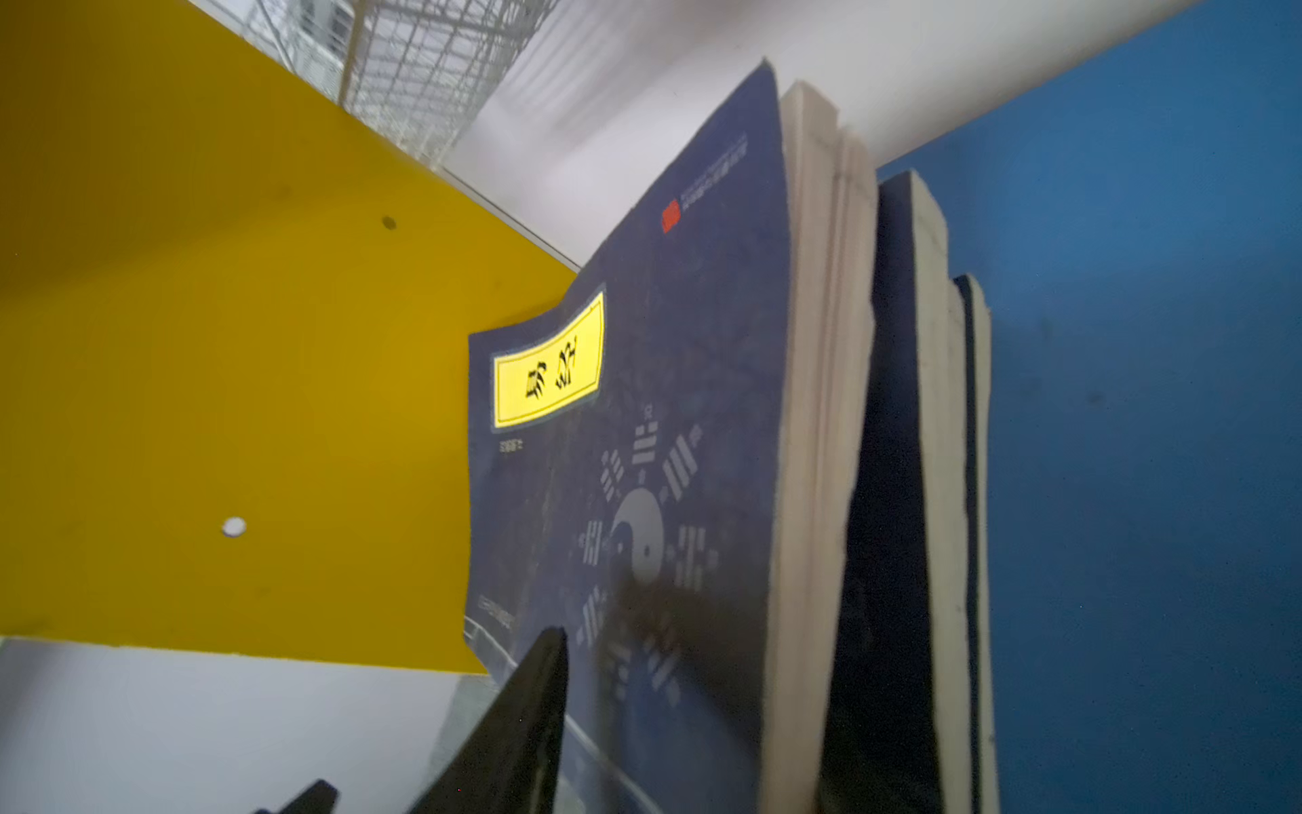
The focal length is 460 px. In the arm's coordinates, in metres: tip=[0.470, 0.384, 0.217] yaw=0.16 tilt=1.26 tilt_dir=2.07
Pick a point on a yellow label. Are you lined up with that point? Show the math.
Yellow label: at (549, 374)
Where the gripper would land if lowered straight down: (650, 654)
Error right in the image: about -0.050 m
Error up in the image: about 0.097 m
Image right, in the arm's axes = (cos(yaw), sin(yaw)) = (cos(0.16), sin(0.16)) = (0.987, 0.159)
Image up, in the arm's axes = (-sin(yaw), cos(yaw)) = (-0.159, 0.987)
Move = error right * image right + error up * image up = -0.050 * (0.987, 0.159) + 0.097 * (-0.159, 0.987) = (-0.065, 0.088) m
Target = tip + move = (0.470, 0.384) + (-0.065, 0.088) = (0.405, 0.472) m
Distance to move = sqrt((-0.065)^2 + 0.088^2) = 0.109 m
Lined up (within 0.02 m)? 0.109 >= 0.02, so no
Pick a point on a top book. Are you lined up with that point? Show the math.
Top book: at (666, 408)
Where the gripper would land if lowered straight down: (650, 654)
Error right in the image: about 0.019 m
Error up in the image: about 0.043 m
Image right, in the arm's axes = (cos(yaw), sin(yaw)) = (cos(0.16), sin(0.16)) = (0.987, 0.159)
Image up, in the arm's axes = (-sin(yaw), cos(yaw)) = (-0.159, 0.987)
Move = error right * image right + error up * image up = 0.019 * (0.987, 0.159) + 0.043 * (-0.159, 0.987) = (0.012, 0.045) m
Target = tip + move = (0.470, 0.384) + (0.012, 0.045) = (0.482, 0.429) m
Distance to move = sqrt(0.012^2 + 0.045^2) = 0.047 m
Lined up (within 0.02 m)? 0.047 >= 0.02, so no
